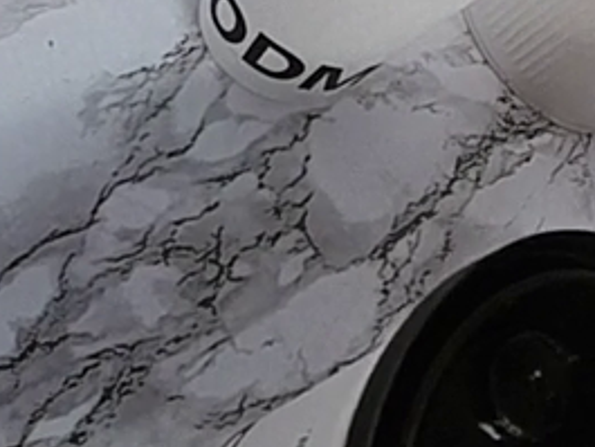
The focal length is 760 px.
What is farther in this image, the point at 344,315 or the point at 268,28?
the point at 344,315

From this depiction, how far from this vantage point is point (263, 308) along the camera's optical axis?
0.23 meters

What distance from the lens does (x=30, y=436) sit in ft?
0.61

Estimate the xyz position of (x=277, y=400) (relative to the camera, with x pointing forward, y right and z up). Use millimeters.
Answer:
(217, -6, -52)

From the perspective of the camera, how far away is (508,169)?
11.40 inches

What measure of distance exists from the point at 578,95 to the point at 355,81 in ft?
0.33

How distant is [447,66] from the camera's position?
0.964 feet

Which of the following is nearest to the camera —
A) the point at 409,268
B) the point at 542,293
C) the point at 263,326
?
the point at 542,293

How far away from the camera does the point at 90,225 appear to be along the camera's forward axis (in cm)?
21.2

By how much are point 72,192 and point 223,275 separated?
0.166 ft

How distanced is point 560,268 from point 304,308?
0.408ft

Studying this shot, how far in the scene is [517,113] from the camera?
30.2cm

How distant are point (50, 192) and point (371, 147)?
11.1cm

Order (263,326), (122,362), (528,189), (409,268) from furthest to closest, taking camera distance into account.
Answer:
(528,189) > (409,268) > (263,326) > (122,362)

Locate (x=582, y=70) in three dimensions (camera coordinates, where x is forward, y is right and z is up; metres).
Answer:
(0.280, 0.110, 0.062)

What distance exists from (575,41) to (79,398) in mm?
216

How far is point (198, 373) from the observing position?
0.21 meters

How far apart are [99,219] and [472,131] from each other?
0.15 m

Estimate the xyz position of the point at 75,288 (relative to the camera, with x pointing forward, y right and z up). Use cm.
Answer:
(20.4, -6.2, -1.7)

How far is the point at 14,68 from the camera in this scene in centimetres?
21.7

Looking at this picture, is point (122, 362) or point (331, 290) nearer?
point (122, 362)

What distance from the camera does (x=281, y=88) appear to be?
242 mm
